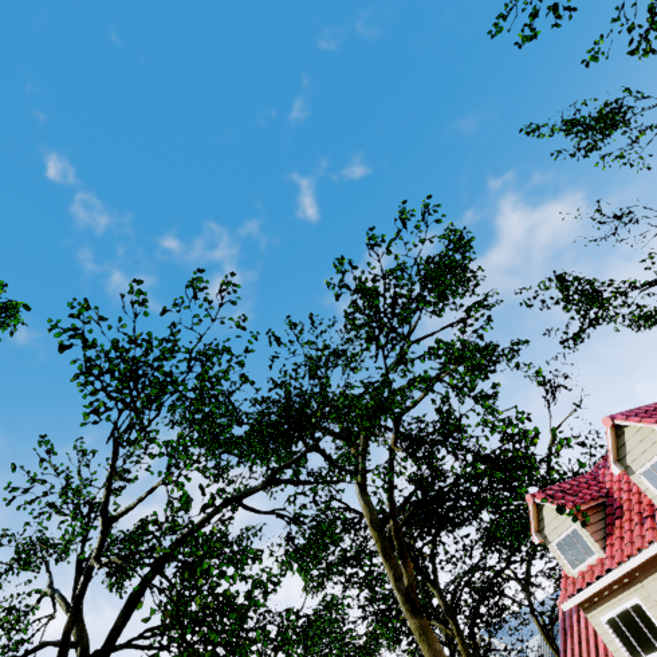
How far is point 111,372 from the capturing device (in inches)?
265

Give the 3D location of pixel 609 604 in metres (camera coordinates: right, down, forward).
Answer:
(9.45, 9.19, 15.72)

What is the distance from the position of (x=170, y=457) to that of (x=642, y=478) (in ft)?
47.6

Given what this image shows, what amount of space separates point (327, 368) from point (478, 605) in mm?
19056

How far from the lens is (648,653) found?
48.7ft

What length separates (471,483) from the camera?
24.5 meters

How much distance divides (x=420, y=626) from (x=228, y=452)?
13206mm

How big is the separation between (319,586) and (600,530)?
78.8ft

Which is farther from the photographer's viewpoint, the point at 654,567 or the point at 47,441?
the point at 654,567

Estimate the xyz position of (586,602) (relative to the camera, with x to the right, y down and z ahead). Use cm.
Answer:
(912, 961, 1650)

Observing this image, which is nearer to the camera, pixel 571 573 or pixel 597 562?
pixel 597 562

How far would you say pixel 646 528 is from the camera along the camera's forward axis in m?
14.0

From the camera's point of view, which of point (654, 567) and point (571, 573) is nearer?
point (654, 567)

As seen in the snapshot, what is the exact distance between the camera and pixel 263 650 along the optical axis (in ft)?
138

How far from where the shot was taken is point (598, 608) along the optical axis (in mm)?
16106

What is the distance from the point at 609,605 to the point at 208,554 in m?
15.2

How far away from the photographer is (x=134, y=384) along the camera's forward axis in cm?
758

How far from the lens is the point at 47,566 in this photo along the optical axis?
41.6 ft

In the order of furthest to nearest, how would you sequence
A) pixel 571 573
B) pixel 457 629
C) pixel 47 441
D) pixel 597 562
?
pixel 457 629 → pixel 571 573 → pixel 597 562 → pixel 47 441

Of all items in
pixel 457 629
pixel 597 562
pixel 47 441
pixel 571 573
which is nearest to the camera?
pixel 47 441

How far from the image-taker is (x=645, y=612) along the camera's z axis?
48.3ft

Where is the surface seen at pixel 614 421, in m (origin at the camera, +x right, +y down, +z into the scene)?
(9.16, 2.89, 14.36)

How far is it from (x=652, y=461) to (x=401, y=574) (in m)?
14.8
